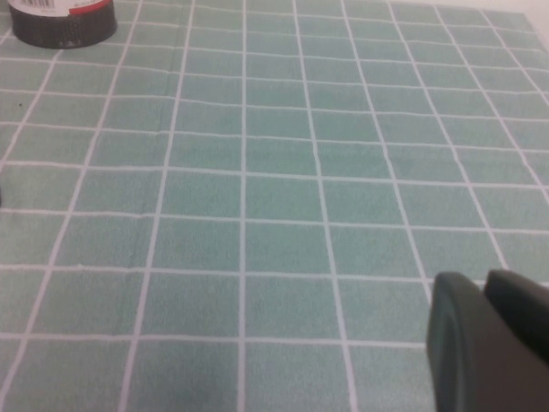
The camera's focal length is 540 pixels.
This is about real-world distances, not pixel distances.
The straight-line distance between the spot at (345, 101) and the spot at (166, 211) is seven inches.
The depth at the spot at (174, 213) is twelve inches.
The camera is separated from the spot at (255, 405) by nine inches.
